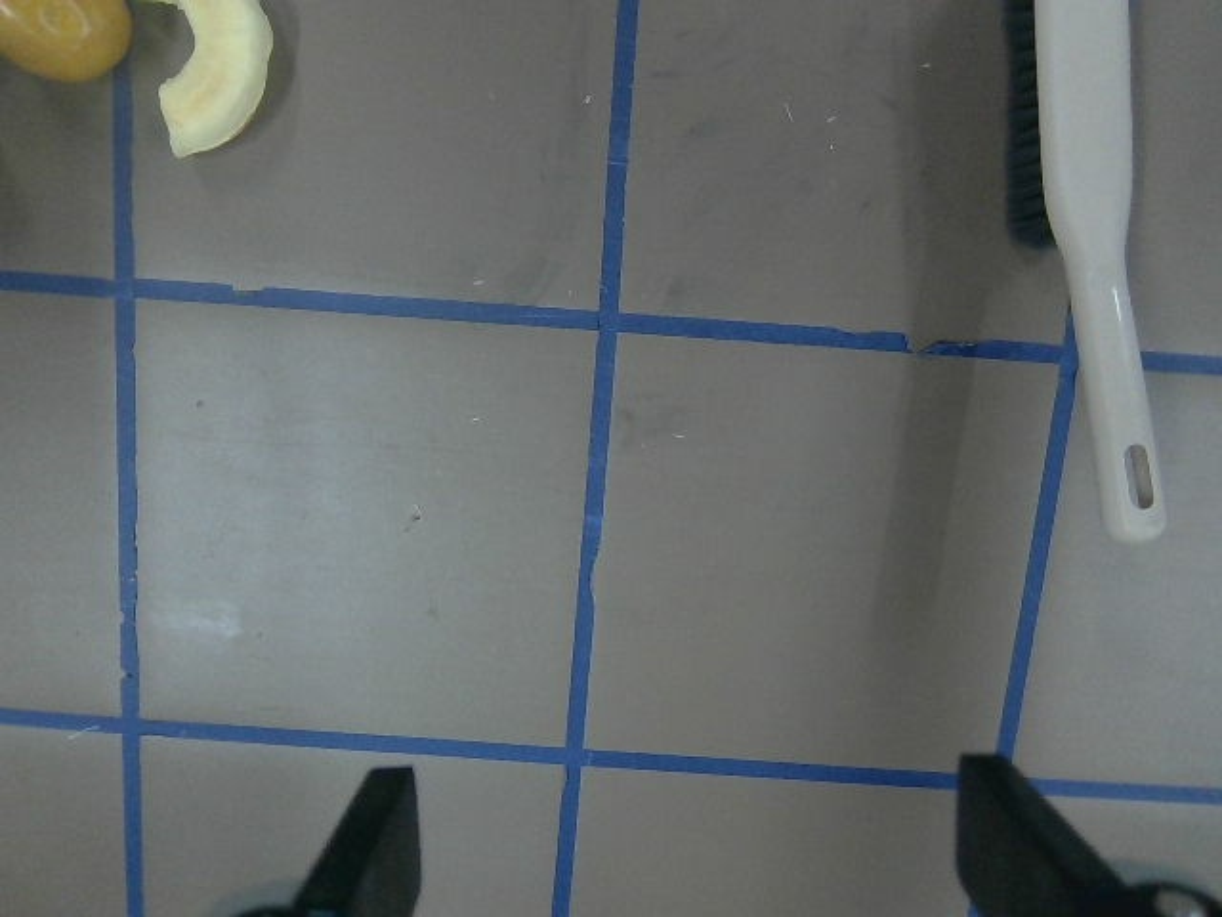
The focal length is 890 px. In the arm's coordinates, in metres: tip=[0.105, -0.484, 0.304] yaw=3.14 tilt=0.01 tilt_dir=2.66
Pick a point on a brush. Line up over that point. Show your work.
Brush: at (1072, 85)
Spot straight below the gripper: (636, 508)
Gap right in the picture ≈ 0.188 m
Gap up in the picture ≈ 0.189 m
Picture right, in the arm's axes = (cos(yaw), sin(yaw)) = (cos(3.14), sin(3.14)) = (-1.000, 0.002)
Picture up, in the arm's axes = (-sin(yaw), cos(yaw)) = (-0.002, -1.000)
Move = gap right × picture right + gap up × picture up = 0.188 × (-1.000, 0.002) + 0.189 × (-0.002, -1.000) = (-0.188, -0.189) m
Goal = tip + move = (0.105, -0.484) + (-0.188, -0.189) = (-0.083, -0.673) m
Distance to move = √((-0.188)² + (-0.189)²) = 0.267 m
Already lined up (within 0.02 m)? 0.267 ≥ 0.02, so no
